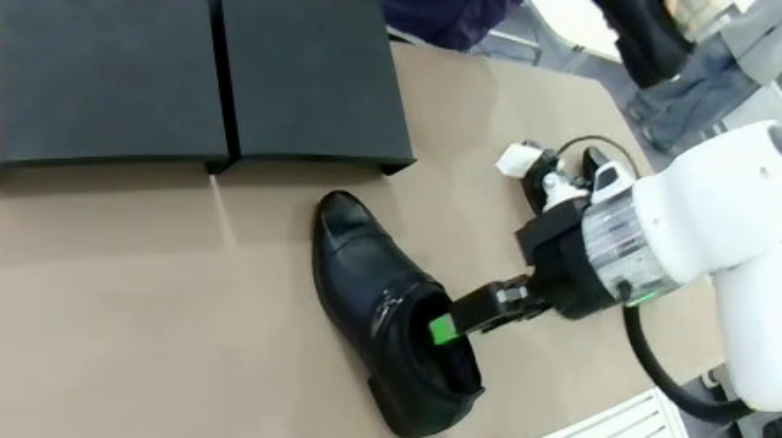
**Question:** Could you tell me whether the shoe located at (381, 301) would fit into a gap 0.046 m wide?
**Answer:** no

